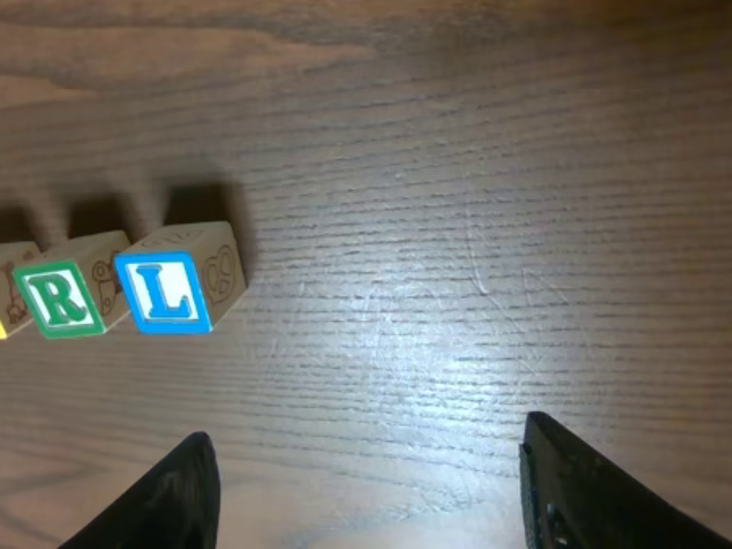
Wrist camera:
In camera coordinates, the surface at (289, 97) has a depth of 17 centimetres.
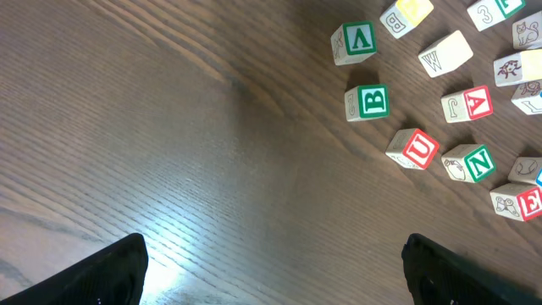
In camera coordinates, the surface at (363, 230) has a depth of 29 centimetres.
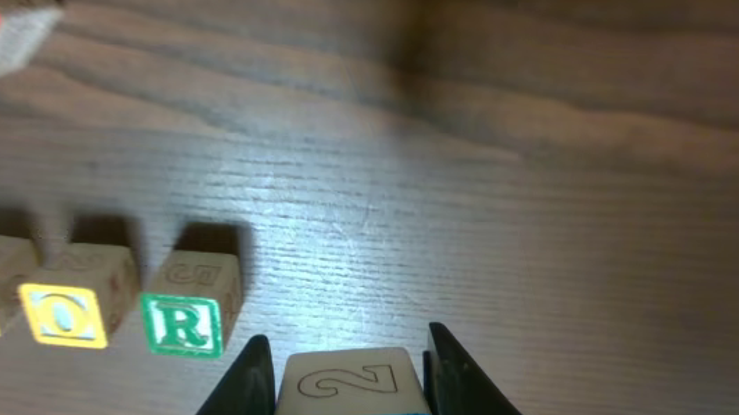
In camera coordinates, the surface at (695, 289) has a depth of 19 centimetres.
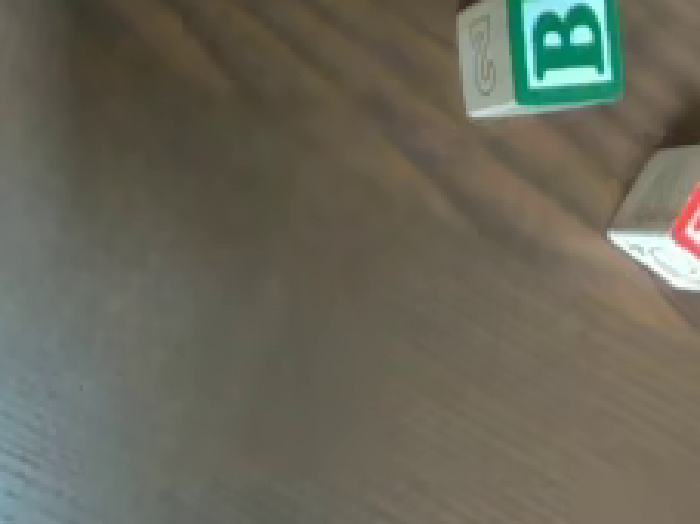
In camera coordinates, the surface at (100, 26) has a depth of 26 centimetres.
